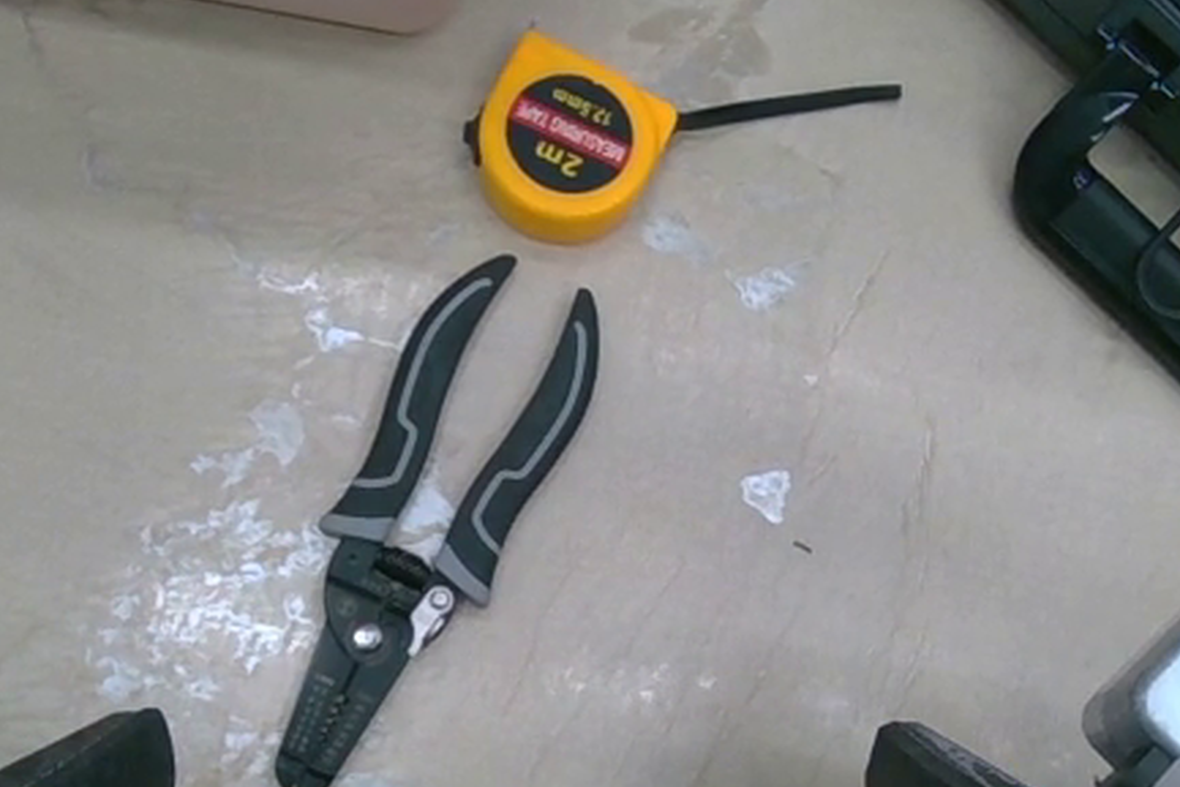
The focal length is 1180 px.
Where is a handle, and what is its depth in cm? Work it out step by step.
Location: (532, 445)
Endpoints: (456, 587), (596, 316)
Size in pixels = √((596 - 456)² + (587 - 316)²) = 305 px
True size ≈ 9.6 cm
Distance = focal length · true size / size in pixels = 1180 · 9.6 / 305 = 37.1 cm
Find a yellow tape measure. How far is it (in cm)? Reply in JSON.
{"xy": [573, 132], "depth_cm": 36.9}
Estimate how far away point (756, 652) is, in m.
0.374
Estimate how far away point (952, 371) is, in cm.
39.6
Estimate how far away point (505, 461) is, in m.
0.361
